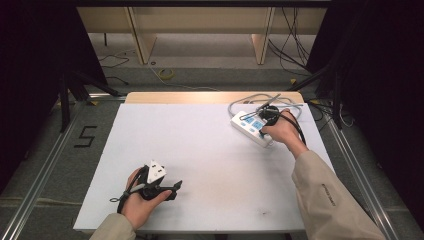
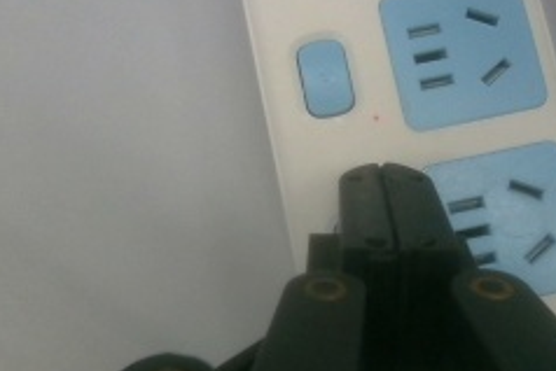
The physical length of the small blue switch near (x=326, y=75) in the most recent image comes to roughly 2 cm.
